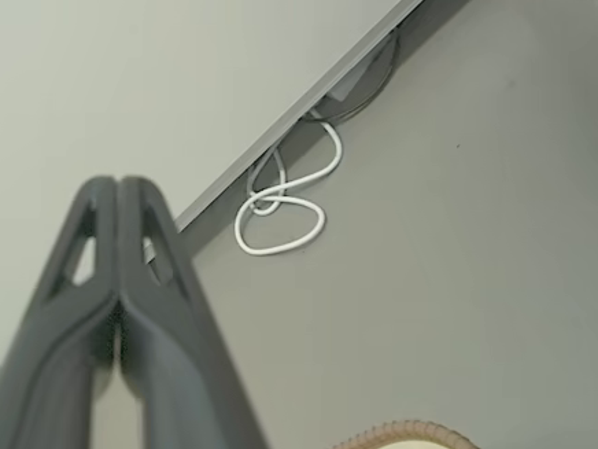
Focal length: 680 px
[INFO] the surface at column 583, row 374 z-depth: 575 millimeters.
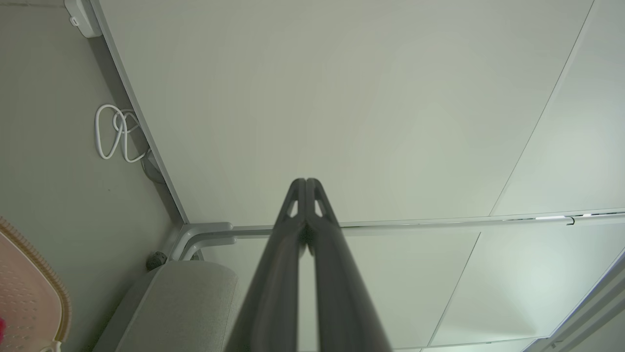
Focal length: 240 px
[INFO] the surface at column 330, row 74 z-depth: 629 millimeters.
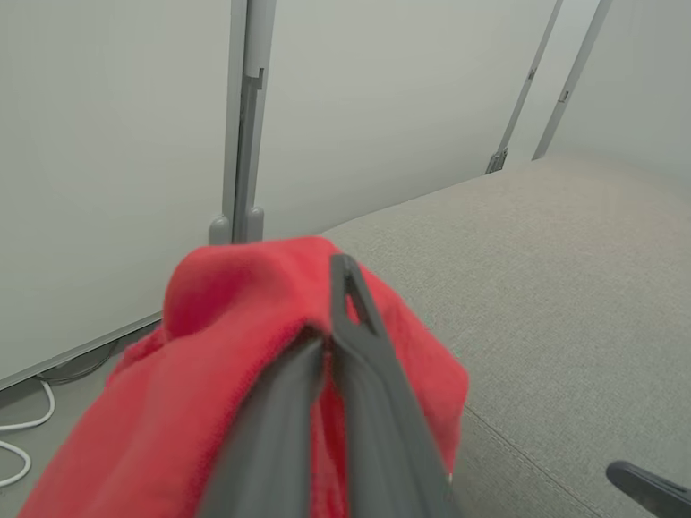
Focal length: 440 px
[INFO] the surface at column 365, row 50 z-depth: 826 millimeters.
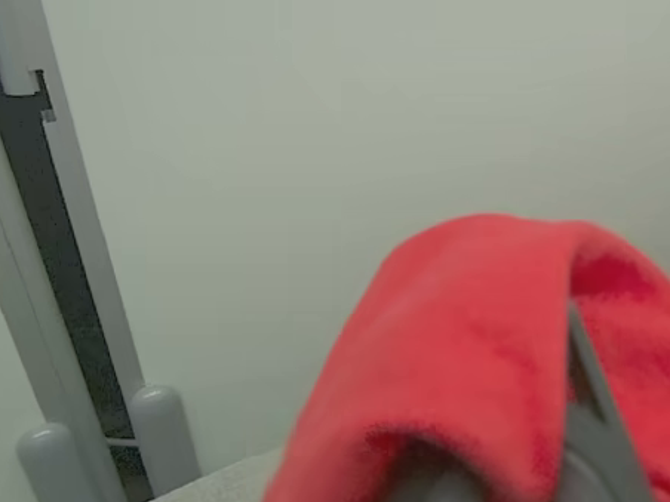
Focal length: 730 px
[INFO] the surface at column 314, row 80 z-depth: 590 millimeters.
